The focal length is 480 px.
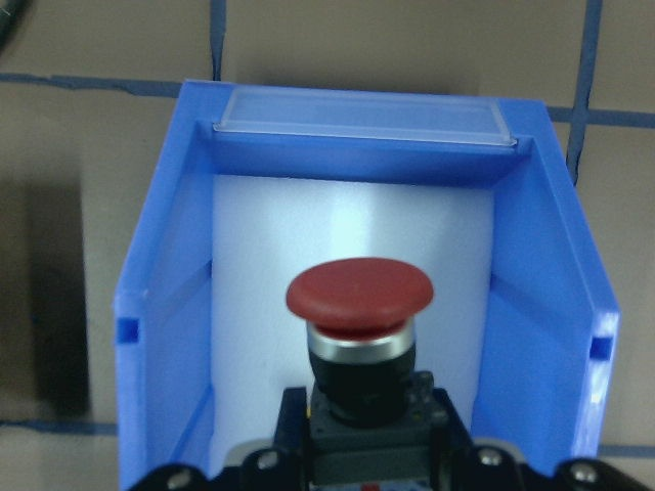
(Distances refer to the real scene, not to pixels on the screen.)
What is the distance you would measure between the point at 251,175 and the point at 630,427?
1.069ft

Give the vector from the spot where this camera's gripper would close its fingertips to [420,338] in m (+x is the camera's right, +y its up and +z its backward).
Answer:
(0.045, -0.001, -0.140)

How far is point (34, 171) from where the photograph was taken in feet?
1.023

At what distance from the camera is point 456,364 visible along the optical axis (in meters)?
0.304

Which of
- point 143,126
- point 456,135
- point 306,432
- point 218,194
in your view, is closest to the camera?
point 306,432

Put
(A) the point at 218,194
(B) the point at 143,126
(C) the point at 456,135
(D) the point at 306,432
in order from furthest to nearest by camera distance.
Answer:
(B) the point at 143,126, (A) the point at 218,194, (C) the point at 456,135, (D) the point at 306,432

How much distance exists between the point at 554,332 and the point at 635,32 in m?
0.214

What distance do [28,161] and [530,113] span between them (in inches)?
12.26

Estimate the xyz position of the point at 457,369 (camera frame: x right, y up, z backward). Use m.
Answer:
(0.082, -0.080, -0.305)

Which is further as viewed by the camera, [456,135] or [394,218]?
[394,218]

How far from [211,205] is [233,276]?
0.151 feet

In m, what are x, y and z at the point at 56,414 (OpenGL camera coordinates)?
(-0.195, -0.121, -0.339)

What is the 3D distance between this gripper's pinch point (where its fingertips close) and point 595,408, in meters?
0.111

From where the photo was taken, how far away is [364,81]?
1.002 ft

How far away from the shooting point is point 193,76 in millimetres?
303

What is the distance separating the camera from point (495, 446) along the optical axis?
0.113 m

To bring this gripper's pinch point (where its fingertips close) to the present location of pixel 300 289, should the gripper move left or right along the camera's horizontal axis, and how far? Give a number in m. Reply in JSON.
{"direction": "left", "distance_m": 0.021}

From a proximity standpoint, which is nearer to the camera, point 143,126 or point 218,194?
point 218,194

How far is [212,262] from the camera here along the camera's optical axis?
11.50 inches

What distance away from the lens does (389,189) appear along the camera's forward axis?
28.9 centimetres

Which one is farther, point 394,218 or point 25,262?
point 25,262

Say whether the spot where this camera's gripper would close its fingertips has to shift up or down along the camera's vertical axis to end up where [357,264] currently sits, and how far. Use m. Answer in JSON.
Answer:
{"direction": "up", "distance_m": 0.051}

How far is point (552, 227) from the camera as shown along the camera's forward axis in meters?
0.225

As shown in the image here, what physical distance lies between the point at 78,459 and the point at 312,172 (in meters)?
0.272

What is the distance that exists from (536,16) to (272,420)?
0.307m

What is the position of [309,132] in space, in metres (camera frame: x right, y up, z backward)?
(-0.010, 0.058, -0.244)

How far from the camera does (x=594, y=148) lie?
31.4 centimetres
